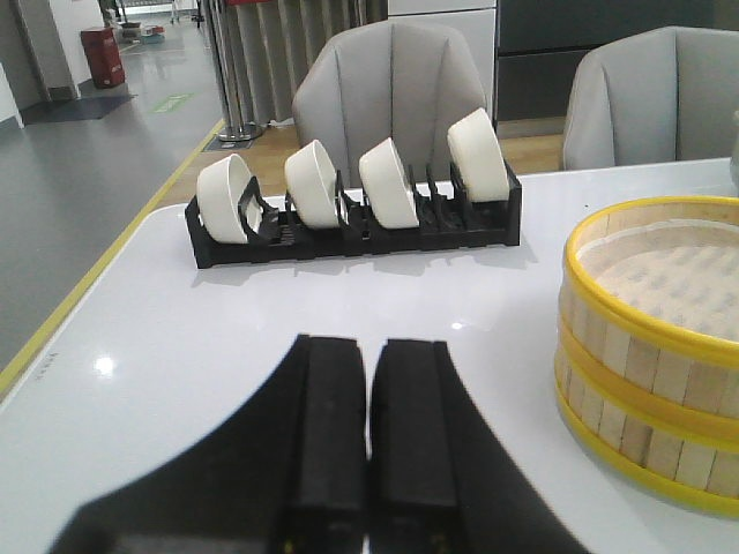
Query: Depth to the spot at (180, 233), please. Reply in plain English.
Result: Its depth is about 803 mm.
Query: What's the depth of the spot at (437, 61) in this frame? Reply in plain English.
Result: 1388 mm from the camera.
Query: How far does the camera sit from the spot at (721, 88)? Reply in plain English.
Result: It's roughly 978 mm from the lens.
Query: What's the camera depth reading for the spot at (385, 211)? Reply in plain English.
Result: Roughly 678 mm from the viewpoint.
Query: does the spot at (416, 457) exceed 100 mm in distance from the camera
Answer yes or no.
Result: No.
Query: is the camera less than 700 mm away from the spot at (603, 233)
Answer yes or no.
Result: Yes.
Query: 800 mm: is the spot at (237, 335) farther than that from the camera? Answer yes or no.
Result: No.
